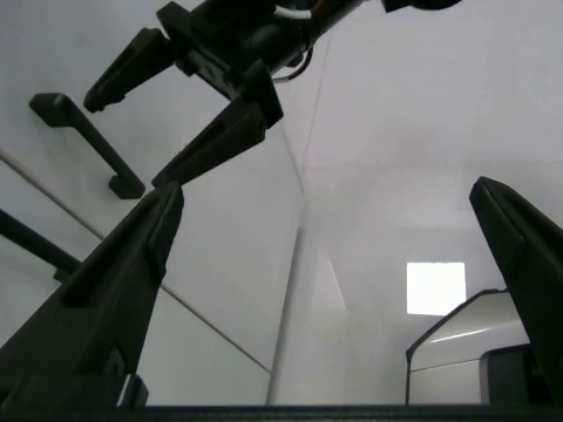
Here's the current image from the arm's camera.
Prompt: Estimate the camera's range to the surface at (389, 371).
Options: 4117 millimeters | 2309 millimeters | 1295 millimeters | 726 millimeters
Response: 726 millimeters

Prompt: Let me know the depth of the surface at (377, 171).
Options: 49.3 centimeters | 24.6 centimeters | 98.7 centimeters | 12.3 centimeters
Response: 98.7 centimeters

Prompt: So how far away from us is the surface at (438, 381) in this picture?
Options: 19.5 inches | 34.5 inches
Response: 19.5 inches

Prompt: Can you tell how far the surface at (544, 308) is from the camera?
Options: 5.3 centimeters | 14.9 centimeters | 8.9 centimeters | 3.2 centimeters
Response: 8.9 centimeters

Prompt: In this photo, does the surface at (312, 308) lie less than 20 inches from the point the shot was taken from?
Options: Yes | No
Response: No

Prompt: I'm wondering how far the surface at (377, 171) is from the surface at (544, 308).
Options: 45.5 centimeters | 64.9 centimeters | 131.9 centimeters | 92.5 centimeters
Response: 92.5 centimeters

